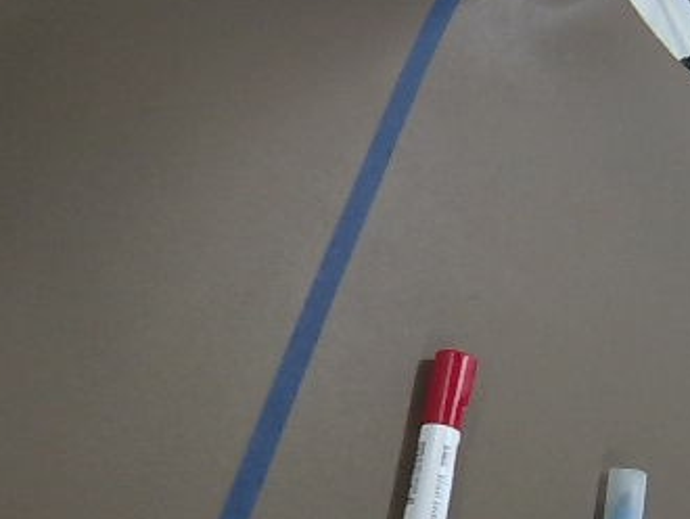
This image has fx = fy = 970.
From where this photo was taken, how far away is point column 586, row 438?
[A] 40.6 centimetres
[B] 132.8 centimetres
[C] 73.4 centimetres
A

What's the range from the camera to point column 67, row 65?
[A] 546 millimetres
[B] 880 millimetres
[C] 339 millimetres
C

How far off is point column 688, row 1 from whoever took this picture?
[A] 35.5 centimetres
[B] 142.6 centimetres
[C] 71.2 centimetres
C

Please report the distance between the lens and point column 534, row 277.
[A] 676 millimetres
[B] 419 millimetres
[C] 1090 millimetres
B

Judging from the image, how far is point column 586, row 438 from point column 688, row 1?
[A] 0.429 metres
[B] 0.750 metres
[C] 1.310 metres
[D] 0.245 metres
A

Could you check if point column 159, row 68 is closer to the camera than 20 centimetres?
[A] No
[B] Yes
A

